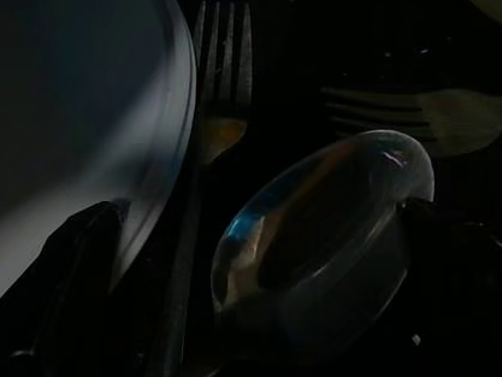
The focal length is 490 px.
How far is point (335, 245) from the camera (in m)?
0.109
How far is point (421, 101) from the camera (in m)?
0.158
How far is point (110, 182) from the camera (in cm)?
13.3
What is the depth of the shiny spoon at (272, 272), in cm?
10.7
